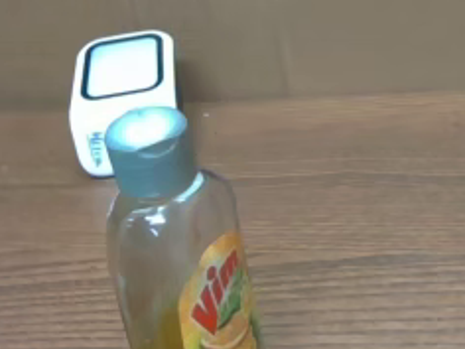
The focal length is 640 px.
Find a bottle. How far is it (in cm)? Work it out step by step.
Pixel: (178, 257)
Edge pixels: (120, 305), (248, 275)
Span in pixels = sqrt((248 - 120)**2 + (305 - 275)**2) = 131 px
Actual span ~ 5.2 cm
Depth = focal length * actual span / span in pixels = 640 * 5.2 / 131 = 25.4 cm
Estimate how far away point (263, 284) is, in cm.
39.6
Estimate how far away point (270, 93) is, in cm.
66.8
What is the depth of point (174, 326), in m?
0.247
